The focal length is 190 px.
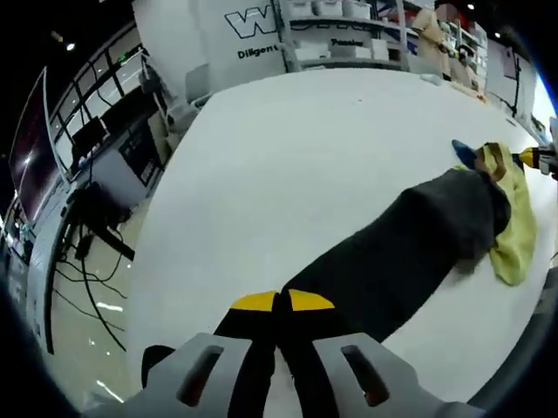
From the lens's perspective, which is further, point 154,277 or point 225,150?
point 225,150

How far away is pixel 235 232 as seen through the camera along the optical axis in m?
0.198

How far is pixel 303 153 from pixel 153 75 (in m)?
2.318

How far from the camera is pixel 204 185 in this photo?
26.5 centimetres

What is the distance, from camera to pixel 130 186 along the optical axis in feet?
4.598

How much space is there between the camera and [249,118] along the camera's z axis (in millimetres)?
401

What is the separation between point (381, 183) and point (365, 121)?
0.179 meters

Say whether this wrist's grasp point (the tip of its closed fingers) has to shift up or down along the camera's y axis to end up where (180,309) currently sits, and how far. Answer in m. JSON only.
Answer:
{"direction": "down", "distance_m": 0.053}

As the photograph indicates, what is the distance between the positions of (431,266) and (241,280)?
0.172m

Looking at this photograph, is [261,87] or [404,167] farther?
[261,87]

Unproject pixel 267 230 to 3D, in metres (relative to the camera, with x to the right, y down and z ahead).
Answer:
(-0.017, 0.022, 0.193)

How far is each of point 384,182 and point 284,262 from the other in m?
0.154

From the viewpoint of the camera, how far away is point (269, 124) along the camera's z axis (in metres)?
0.353

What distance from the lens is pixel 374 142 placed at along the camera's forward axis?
259 millimetres

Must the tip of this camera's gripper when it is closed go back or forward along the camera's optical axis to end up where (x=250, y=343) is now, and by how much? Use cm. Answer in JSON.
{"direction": "back", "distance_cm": 6.8}

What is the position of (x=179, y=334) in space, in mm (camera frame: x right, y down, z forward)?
(-104, 126, 131)

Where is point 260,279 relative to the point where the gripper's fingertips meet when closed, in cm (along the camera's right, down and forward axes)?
(-1.8, 1.4, 3.5)

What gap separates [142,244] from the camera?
0.214 m

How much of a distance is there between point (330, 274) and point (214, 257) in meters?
0.121

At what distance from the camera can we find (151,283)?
0.171 m

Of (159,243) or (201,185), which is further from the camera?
(201,185)

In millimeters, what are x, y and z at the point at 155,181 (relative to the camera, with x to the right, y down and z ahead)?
(-1464, -313, 1743)

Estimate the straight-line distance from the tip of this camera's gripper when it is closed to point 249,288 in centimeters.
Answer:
4.7

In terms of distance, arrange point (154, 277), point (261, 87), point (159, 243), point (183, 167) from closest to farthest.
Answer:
point (154, 277), point (159, 243), point (183, 167), point (261, 87)

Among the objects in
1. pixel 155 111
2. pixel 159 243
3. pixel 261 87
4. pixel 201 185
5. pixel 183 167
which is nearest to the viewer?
pixel 159 243

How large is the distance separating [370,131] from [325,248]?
241 mm

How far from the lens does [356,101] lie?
384 millimetres
